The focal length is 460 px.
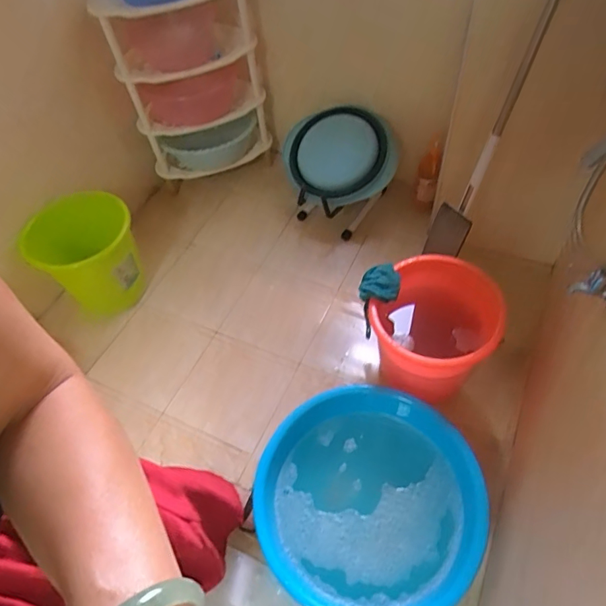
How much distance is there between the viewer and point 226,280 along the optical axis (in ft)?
5.30

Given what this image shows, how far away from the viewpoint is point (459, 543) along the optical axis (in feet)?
3.25

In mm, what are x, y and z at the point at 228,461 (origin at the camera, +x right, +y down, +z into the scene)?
(-200, 426, 1252)

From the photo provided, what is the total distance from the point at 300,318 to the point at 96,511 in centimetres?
127.6

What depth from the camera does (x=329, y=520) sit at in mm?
1051

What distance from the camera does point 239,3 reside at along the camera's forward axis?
1.41 meters

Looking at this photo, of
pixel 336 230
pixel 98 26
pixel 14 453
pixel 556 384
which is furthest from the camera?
pixel 336 230

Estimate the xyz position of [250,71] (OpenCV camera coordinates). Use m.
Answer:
(-0.178, -0.785, 1.576)

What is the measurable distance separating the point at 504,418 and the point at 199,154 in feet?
4.36

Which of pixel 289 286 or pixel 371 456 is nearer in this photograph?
pixel 371 456

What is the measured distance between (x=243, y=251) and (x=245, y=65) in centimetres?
61.8

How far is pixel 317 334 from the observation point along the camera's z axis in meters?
1.60

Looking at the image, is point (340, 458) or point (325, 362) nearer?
point (340, 458)

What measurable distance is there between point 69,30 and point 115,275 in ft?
2.35

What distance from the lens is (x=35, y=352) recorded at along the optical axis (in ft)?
0.89

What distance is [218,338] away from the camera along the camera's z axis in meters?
1.46

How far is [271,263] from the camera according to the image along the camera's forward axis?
1657mm

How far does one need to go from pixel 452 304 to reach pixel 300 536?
694mm

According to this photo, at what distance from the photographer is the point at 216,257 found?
166.9cm

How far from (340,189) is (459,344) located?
2.361 ft

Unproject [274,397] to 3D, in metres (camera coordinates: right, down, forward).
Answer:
(-0.082, 0.271, 1.329)

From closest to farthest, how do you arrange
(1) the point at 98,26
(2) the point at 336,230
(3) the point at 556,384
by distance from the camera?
(3) the point at 556,384, (1) the point at 98,26, (2) the point at 336,230

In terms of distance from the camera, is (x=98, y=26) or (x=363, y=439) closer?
(x=363, y=439)
